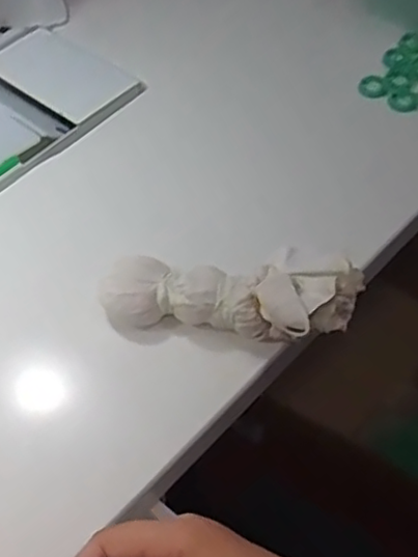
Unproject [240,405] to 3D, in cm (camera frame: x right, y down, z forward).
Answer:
(2.0, 8.5, 44.9)

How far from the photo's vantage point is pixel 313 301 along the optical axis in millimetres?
412

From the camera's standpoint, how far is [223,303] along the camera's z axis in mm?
442

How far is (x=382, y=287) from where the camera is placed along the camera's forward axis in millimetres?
830

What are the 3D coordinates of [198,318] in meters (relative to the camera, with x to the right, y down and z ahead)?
(-0.007, 0.028, 0.447)

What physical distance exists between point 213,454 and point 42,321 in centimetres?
28.0

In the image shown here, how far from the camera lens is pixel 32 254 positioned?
2.855 ft

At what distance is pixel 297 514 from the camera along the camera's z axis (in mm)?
824

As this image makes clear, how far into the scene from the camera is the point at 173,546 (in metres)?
0.287

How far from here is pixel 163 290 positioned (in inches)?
17.67

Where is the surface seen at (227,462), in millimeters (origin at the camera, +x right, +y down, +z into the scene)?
(24, 235, 846)

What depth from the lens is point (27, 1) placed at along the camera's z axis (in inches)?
25.97

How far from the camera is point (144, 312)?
0.445 m

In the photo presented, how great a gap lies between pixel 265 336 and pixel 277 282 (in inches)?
1.85
